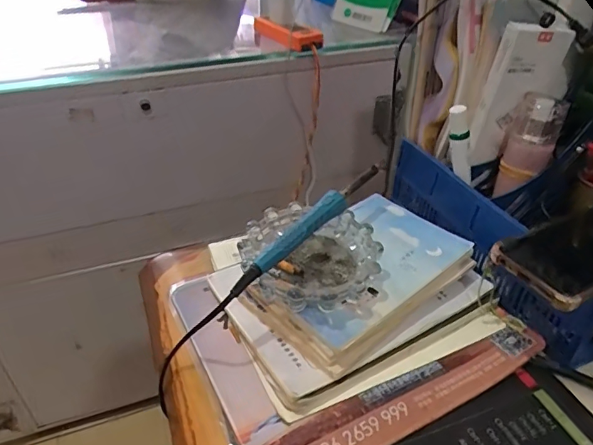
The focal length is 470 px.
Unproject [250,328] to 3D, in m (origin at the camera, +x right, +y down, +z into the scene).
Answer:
(-0.045, 0.103, 0.456)

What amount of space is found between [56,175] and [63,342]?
43.3cm

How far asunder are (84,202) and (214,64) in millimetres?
362

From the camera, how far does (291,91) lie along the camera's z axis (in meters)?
0.935

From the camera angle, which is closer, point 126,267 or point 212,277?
point 212,277

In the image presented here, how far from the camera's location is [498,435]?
0.388 m

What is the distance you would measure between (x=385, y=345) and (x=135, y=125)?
0.642 meters

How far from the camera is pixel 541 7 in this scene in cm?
48.1

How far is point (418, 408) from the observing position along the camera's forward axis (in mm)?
404

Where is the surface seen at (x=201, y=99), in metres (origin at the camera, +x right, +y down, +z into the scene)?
(-0.179, -0.232, 0.891)

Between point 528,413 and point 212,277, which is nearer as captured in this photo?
point 528,413

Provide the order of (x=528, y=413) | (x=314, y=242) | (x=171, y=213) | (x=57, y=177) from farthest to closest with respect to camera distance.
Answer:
(x=171, y=213), (x=57, y=177), (x=314, y=242), (x=528, y=413)

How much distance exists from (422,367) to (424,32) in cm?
36.2

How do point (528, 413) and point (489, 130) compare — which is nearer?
point (528, 413)

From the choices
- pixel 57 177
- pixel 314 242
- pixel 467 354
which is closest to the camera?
pixel 467 354

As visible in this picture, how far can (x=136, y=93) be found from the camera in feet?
2.663

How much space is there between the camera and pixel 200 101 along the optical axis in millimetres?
893

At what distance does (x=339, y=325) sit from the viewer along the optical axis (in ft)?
1.382

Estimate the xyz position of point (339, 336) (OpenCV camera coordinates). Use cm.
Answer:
(3.8, 10.0, 41.3)

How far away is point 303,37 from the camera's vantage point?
871 millimetres

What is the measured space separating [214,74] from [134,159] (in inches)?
9.27

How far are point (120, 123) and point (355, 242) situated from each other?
0.563m

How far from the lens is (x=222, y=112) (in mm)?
937
